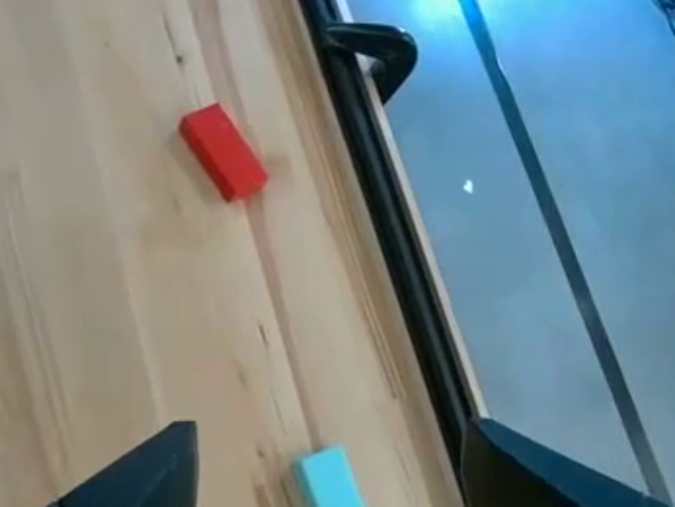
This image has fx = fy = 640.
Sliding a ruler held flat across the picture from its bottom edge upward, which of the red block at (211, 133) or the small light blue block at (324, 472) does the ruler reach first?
the small light blue block
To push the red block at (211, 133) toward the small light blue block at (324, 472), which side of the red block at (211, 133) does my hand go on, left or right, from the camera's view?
left
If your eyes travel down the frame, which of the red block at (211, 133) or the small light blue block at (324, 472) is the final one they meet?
the small light blue block
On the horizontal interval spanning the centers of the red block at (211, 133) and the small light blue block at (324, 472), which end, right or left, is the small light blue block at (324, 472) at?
right
